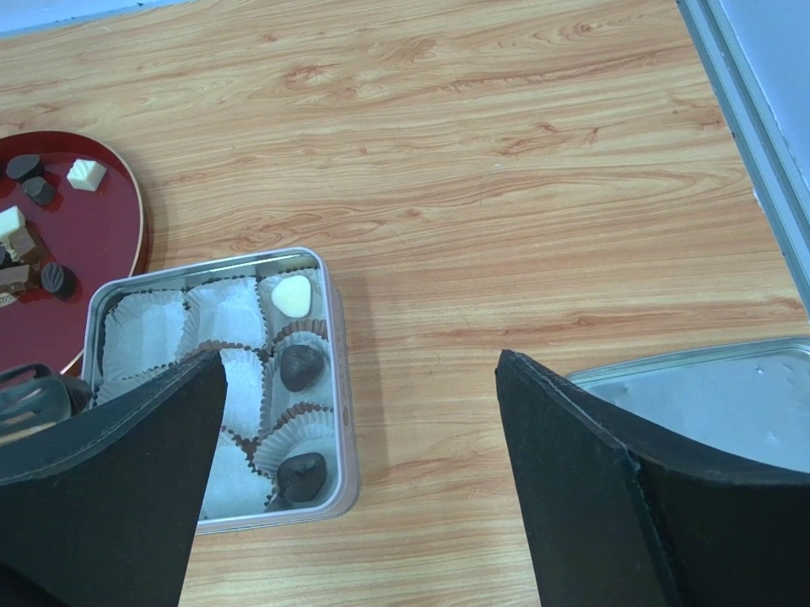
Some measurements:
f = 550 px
**If the photo were rotated 180 degrees, which side would the grey tin at (97, 331) end up on, right or left?**
right

**For a person standing where the camera is and facing the same way, which hand, left or right, is nearer to the red plate at (100, 240)?**
left

**To tow the grey tin at (97, 331) closer to the centre of the photo, which side of it should the rope be tied to, right or left?**
right

